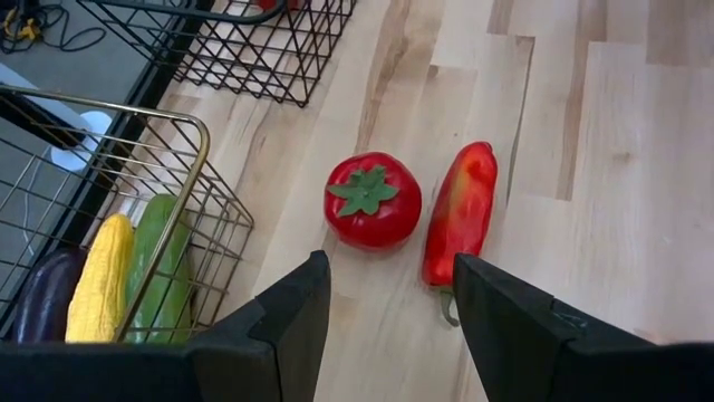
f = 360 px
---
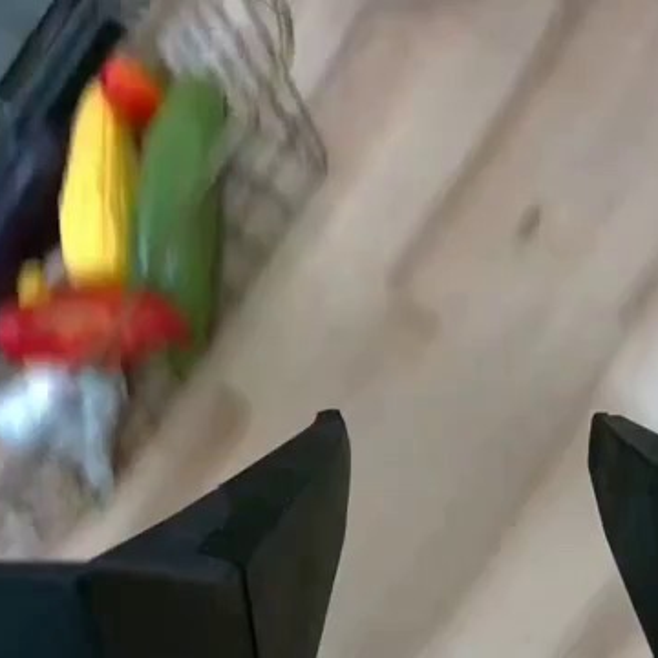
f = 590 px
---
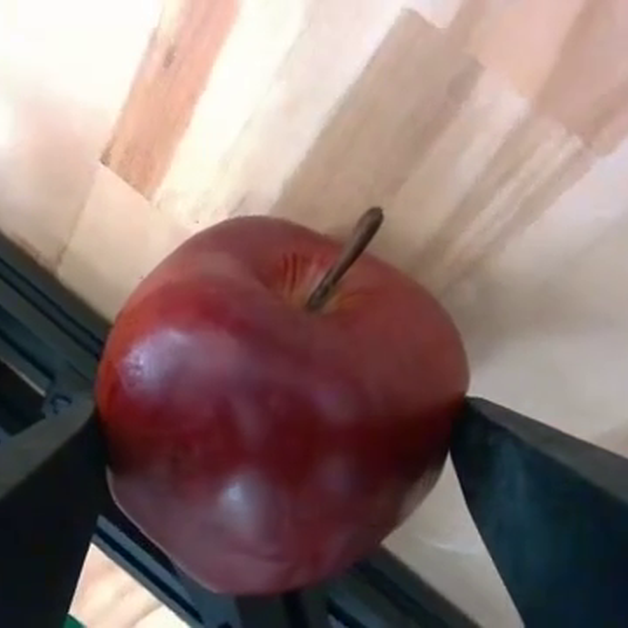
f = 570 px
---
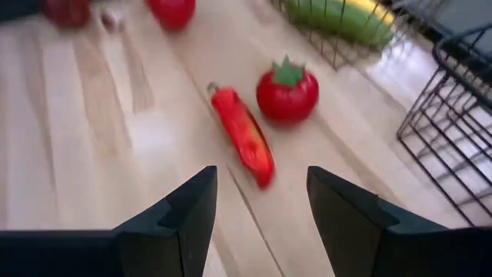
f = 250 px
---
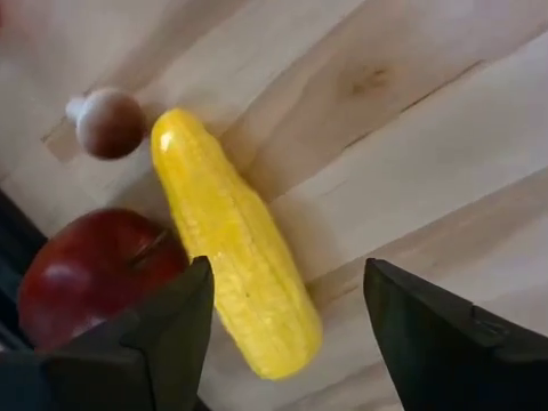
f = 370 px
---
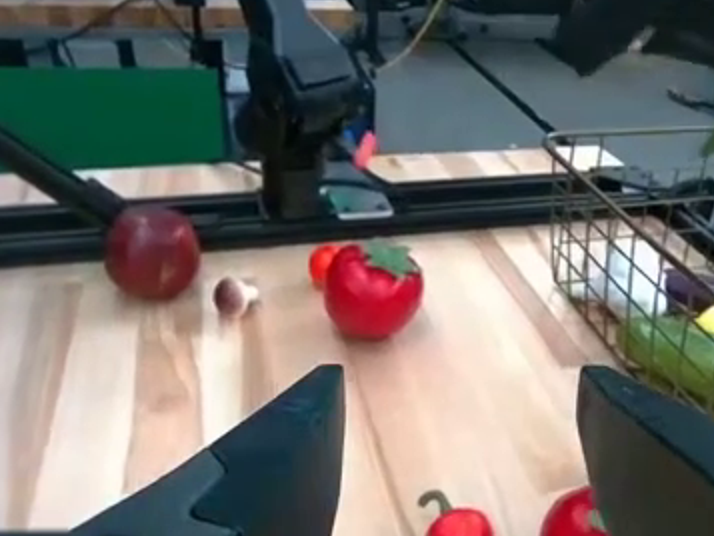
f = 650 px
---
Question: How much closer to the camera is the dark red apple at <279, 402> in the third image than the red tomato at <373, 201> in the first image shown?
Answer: 142mm

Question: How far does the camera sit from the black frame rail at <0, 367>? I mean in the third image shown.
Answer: 174mm

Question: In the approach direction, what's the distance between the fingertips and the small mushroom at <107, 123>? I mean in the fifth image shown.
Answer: 54mm

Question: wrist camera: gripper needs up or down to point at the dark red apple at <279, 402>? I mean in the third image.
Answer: up

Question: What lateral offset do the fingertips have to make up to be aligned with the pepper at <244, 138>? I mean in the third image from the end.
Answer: 10mm to the left

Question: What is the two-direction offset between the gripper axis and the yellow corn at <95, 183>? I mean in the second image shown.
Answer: 180mm to the left and 25mm up

